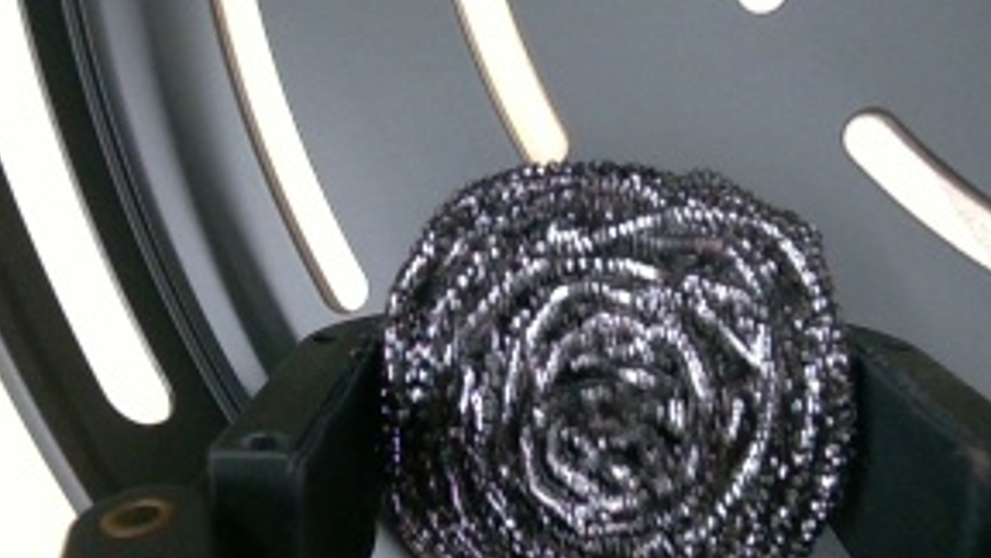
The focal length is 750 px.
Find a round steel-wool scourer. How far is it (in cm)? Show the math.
Location: (621, 418)
Endpoints: (387, 406), (851, 406)
Apparent size = 851 - 387 = 464 px
Physical size ≈ 4.4 cm
Distance = focal length · physical size / apparent size = 750 · 4.4 / 464 = 7.1 cm
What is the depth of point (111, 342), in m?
0.134
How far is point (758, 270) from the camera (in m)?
0.068
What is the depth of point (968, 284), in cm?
11.3
